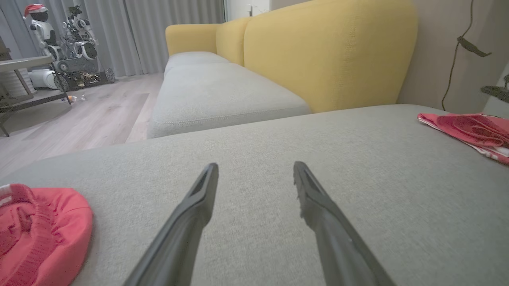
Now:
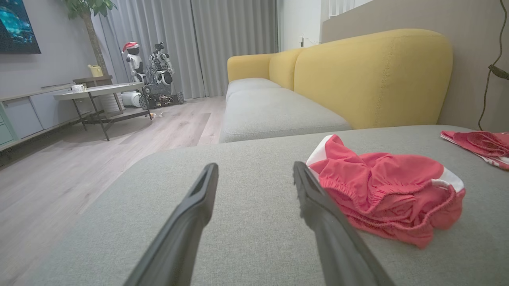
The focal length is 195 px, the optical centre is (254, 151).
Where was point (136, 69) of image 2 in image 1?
[46, 40]
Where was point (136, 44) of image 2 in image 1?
[43, 7]
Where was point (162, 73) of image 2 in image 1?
[82, 44]
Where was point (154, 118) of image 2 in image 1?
[75, 103]
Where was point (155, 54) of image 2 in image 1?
[70, 20]
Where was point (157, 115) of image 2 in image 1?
[79, 98]
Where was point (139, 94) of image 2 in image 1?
[53, 72]
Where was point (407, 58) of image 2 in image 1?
[373, 25]
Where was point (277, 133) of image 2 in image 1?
[224, 120]
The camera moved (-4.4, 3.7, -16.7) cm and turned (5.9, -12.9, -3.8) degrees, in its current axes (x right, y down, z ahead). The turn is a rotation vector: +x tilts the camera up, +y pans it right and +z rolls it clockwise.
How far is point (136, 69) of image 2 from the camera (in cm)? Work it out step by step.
Same point in image 1: (46, 40)
Lens distortion: too large to triangulate
Depth by eye ~ 318.5 cm
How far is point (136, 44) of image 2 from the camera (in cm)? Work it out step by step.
Same point in image 1: (43, 7)
Lens distortion: too large to triangulate
Depth by eye ~ 314.0 cm
